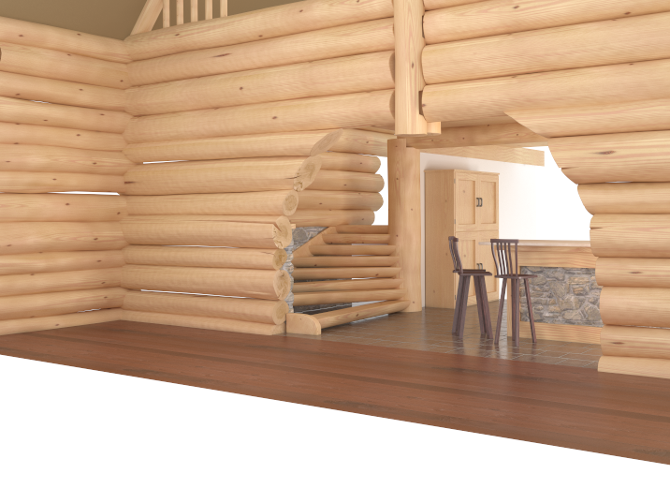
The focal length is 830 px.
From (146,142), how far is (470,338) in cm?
581

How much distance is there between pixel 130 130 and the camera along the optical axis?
1289 centimetres

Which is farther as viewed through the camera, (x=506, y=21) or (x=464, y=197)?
(x=464, y=197)

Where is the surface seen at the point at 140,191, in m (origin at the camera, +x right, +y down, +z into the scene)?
(-3.05, -0.94, 13.01)

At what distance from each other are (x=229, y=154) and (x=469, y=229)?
4.98 metres

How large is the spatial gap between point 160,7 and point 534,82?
6.48m

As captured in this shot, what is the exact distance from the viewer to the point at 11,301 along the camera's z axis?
11535 mm

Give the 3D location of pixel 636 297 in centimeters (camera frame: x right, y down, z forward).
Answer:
(307, 46, 847)

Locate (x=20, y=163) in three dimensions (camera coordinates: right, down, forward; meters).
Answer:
(-4.39, -1.23, 11.52)

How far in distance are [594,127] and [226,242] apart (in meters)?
5.38

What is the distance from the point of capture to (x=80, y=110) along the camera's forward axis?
12.3 meters

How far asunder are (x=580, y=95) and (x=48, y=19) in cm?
758

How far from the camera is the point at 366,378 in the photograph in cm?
831

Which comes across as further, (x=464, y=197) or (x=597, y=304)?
(x=464, y=197)

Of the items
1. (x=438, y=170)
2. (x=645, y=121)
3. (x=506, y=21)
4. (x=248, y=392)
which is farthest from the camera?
(x=438, y=170)

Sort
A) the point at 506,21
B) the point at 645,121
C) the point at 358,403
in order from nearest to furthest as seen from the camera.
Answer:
the point at 358,403
the point at 645,121
the point at 506,21

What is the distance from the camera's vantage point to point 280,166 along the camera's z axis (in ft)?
37.1

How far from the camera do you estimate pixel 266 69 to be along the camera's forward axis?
11.3 metres

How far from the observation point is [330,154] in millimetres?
14400

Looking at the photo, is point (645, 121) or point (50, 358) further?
point (50, 358)

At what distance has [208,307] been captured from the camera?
1204 cm

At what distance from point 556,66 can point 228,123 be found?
4757mm

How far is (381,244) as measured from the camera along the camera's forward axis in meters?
14.2
